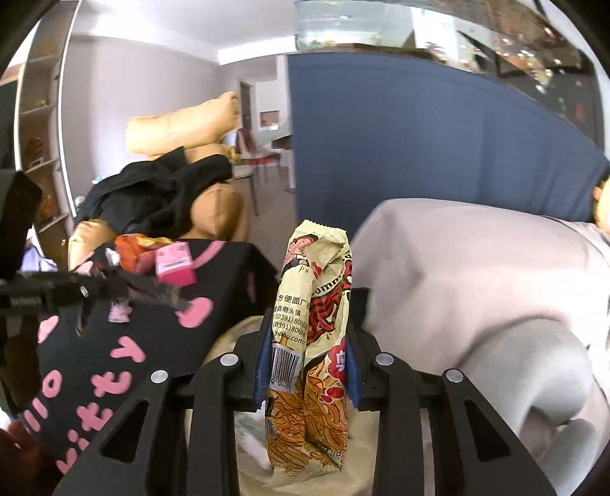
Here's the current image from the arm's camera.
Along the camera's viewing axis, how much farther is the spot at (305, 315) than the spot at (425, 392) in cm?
around 4.0 centimetres

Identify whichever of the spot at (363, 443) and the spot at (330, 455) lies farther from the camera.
the spot at (363, 443)

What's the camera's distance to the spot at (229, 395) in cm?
around 6.5 centimetres

